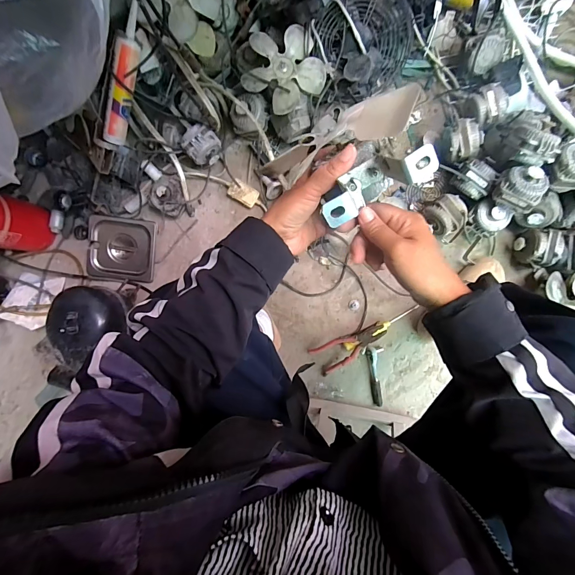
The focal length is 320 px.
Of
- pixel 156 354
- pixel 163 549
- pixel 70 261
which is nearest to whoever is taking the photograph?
pixel 163 549

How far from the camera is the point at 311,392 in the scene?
2.644 ft

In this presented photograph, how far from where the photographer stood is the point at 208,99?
0.729 meters

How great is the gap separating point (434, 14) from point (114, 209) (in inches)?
34.71

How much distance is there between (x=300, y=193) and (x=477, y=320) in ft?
0.688

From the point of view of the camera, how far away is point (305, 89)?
2.371 feet

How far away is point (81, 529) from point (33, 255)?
0.929m

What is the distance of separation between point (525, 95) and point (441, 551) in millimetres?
952

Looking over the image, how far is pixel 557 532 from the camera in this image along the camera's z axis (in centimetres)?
22.9

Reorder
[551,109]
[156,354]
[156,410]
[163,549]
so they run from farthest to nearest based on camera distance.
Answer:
1. [551,109]
2. [156,354]
3. [156,410]
4. [163,549]

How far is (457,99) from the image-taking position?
2.519 feet

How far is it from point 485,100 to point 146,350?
2.664 ft

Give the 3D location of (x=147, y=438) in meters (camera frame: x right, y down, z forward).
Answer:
(-0.109, 0.118, 0.251)

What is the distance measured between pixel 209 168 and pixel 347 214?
622 millimetres

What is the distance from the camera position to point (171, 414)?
288mm

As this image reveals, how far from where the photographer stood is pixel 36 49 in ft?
1.266

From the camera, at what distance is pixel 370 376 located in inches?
31.48

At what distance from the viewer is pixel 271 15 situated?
2.360ft

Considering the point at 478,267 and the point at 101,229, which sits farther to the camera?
the point at 101,229

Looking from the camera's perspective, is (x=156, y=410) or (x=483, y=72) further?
(x=483, y=72)

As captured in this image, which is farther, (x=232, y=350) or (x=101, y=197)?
(x=101, y=197)

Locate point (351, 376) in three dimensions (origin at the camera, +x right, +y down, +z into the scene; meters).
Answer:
(0.160, 0.223, 0.807)

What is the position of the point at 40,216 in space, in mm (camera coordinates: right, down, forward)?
(-663, -189, 863)
